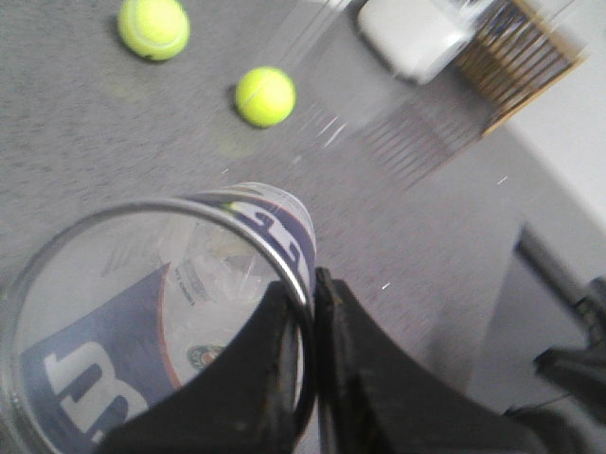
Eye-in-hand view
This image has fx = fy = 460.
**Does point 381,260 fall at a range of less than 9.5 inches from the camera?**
no

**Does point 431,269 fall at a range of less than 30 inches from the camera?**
yes

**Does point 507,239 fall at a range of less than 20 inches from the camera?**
no

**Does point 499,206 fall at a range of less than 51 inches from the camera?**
yes

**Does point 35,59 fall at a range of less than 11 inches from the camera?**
no

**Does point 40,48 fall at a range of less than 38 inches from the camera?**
yes

